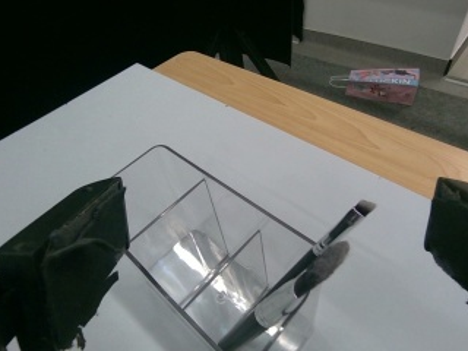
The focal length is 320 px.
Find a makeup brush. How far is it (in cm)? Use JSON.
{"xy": [281, 303], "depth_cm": 13.2}
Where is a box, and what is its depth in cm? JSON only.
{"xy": [388, 85], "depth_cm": 130.6}
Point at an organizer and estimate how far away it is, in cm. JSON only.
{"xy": [214, 250], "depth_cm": 23.4}
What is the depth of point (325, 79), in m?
1.524
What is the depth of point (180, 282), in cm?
22.3
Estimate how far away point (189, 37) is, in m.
1.355
